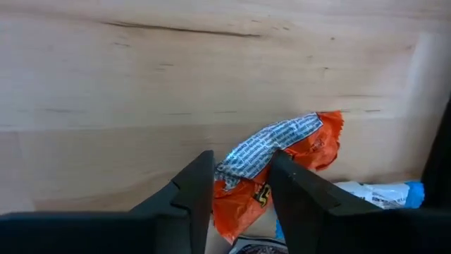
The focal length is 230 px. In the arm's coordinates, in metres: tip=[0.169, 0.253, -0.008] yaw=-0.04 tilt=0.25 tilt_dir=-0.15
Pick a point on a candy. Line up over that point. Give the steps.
Candy: pixel (303, 149)
Where the gripper would land: (246, 164)
Gap right in the image ≈ 0.022 m
Gap up in the image ≈ 0.011 m
Image right, in the arm's axes = (cos(yaw), sin(yaw)) = (cos(-0.04), sin(-0.04)) = (0.999, -0.040)
Image up, in the arm's axes = (-sin(yaw), cos(yaw)) = (0.040, 0.999)
Move = gap right · image right + gap up · image up = 0.022 · (0.999, -0.040) + 0.011 · (0.040, 0.999) = (0.022, 0.010) m
New position = tip + move = (0.169, 0.253) + (0.022, 0.010) = (0.191, 0.263) m
Distance to move = √(0.022² + 0.010²) = 0.024 m
Lined up to begin with (within 0.02 m)? 0.024 ≥ 0.02, so no
